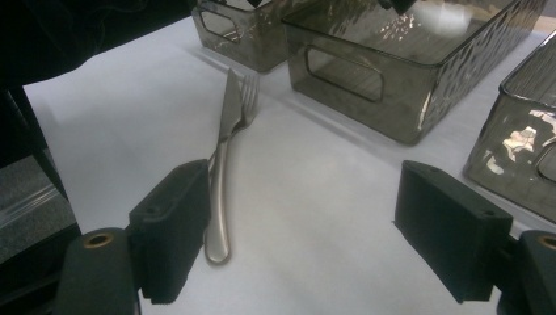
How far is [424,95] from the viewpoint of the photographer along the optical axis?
202 mm

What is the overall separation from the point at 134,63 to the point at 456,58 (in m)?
0.411

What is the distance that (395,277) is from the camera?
0.172m

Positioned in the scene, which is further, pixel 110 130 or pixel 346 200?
pixel 110 130

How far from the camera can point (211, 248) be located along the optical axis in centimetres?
19.8

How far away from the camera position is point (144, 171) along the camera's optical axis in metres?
0.267

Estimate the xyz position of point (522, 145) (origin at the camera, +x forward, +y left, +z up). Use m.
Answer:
(0.165, -0.143, 0.007)

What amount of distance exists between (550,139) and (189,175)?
0.614ft

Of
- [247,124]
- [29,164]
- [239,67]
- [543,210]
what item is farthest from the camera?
[29,164]

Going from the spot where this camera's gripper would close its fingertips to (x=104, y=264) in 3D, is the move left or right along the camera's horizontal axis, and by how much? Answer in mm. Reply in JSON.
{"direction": "left", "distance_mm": 43}

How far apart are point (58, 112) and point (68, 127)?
0.157 feet

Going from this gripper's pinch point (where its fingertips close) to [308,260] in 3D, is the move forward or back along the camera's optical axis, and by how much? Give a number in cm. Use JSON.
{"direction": "forward", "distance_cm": 7.4}

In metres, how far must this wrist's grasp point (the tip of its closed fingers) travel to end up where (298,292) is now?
0.098

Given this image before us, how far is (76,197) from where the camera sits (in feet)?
0.836

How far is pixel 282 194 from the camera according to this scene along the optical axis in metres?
0.225

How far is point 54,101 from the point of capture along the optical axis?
377 mm

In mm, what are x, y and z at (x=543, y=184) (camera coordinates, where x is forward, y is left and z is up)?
(169, -159, -16)

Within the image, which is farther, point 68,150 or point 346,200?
point 68,150

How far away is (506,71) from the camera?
29.1cm

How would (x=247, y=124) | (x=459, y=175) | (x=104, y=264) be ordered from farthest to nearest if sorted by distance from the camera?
(x=247, y=124) → (x=459, y=175) → (x=104, y=264)

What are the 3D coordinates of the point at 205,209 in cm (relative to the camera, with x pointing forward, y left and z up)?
(9.2, 2.3, -1.7)

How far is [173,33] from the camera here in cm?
47.6

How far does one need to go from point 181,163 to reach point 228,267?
11.7 centimetres

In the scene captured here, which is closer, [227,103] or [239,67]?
[227,103]

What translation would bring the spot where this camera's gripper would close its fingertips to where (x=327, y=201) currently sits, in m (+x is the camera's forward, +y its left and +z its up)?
(0.104, -0.029, -0.027)

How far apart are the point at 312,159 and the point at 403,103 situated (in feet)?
0.275
